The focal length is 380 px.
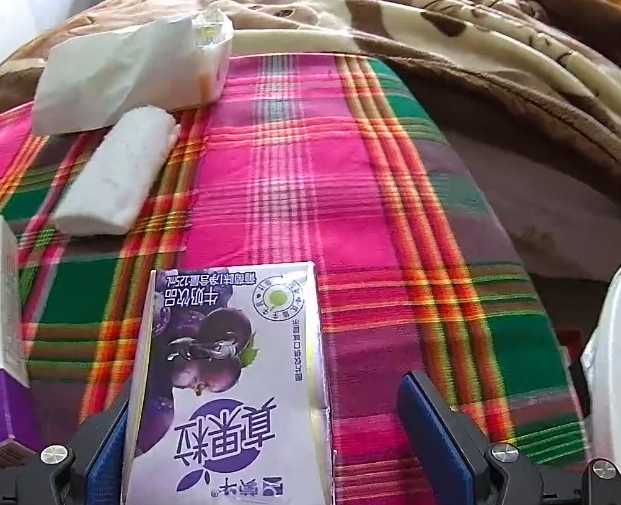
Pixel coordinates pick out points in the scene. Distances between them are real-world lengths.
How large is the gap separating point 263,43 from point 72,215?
1.288ft

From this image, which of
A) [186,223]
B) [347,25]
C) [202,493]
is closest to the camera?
[202,493]

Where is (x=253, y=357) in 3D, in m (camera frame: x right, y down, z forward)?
(-0.014, 0.026, 0.093)

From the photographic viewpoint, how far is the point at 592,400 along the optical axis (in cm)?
12.3

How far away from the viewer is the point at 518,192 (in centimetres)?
40.0

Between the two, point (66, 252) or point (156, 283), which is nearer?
point (156, 283)

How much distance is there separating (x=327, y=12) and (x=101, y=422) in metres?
0.721

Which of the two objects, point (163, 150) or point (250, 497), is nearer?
point (250, 497)

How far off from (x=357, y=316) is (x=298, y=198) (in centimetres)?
7.0

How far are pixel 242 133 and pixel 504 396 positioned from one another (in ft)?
0.659

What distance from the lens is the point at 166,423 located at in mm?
81

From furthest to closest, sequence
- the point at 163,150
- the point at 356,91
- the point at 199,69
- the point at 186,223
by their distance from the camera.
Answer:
the point at 356,91 → the point at 199,69 → the point at 163,150 → the point at 186,223

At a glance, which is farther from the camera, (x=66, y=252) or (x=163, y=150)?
(x=163, y=150)

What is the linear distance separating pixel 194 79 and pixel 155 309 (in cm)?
18.5

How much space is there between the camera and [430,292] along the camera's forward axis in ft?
0.491

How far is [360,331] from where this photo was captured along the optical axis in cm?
13.8

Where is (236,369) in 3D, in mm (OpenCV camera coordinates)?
(-18, 29, 91)

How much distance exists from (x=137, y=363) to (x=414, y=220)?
0.444 feet

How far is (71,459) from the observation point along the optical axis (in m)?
0.062

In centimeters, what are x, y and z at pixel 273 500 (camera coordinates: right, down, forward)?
(-0.7, 5.4, 7.1)

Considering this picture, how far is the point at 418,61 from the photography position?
0.362 m

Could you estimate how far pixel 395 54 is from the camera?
1.421 ft

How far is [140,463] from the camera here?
0.243ft
